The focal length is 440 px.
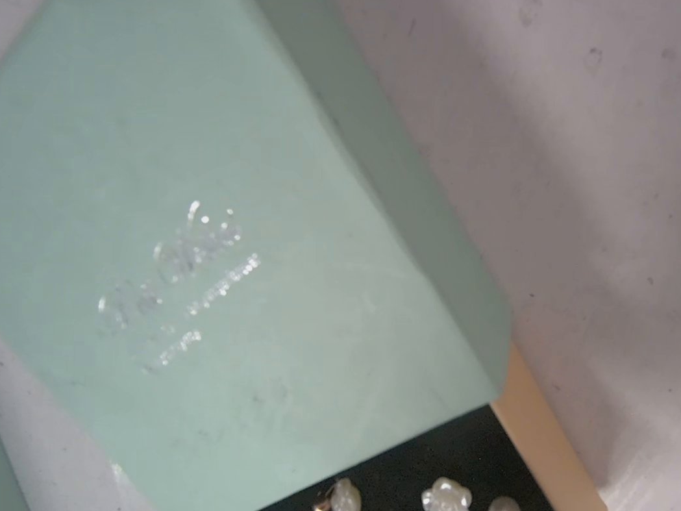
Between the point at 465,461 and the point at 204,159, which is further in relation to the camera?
the point at 465,461

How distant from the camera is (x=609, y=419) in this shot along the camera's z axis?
10.4 centimetres

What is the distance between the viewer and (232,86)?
74 millimetres

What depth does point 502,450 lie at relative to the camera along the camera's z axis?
0.111 metres

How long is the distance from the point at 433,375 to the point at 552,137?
0.185ft

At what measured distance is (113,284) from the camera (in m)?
0.094

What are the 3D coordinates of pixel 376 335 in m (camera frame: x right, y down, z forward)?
(0.007, 0.014, 0.077)

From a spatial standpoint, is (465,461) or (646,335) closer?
(646,335)

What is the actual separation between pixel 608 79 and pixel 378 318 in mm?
67

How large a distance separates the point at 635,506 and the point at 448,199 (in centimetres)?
9.8

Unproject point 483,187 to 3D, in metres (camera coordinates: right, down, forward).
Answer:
(0.034, -0.015, 0.100)

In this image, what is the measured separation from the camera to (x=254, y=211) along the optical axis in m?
0.079

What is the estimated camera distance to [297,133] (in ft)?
0.236

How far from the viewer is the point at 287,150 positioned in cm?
7.4

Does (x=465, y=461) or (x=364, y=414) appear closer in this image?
(x=364, y=414)

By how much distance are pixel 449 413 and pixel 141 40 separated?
7.7 cm

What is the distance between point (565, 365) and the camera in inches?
4.11

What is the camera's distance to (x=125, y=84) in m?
0.080

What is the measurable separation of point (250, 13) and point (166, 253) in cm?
4.2

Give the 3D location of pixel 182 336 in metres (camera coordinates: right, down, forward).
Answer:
(-0.030, 0.015, 0.092)

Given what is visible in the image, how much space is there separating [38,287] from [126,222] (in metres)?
0.028
